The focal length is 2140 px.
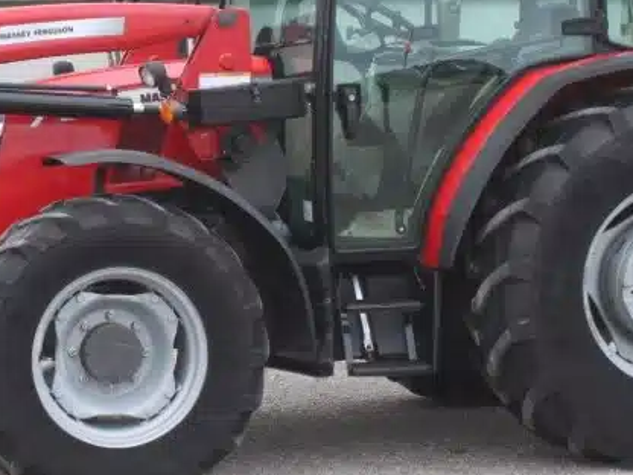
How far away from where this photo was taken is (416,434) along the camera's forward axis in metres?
8.52

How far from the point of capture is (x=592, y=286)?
7747mm

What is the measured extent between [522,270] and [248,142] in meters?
1.11

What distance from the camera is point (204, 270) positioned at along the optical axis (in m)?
7.10

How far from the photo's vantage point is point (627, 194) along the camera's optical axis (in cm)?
768

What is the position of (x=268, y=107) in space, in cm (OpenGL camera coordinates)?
(-17, 46, -762)

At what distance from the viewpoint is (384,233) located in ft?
25.8

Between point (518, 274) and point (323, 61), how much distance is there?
104cm

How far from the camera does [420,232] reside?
7.85 meters

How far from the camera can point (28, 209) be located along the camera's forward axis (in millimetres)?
7566

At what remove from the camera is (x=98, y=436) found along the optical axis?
706cm

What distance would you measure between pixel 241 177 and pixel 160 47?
0.55 meters

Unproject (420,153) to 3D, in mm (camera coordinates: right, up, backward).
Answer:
(380, 309, -7871)

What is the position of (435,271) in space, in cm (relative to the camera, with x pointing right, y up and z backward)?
(44, -13, -787)

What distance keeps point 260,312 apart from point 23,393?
866 millimetres

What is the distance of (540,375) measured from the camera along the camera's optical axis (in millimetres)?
7559

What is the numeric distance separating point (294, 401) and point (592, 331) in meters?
2.07

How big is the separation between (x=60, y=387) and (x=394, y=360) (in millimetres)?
1369
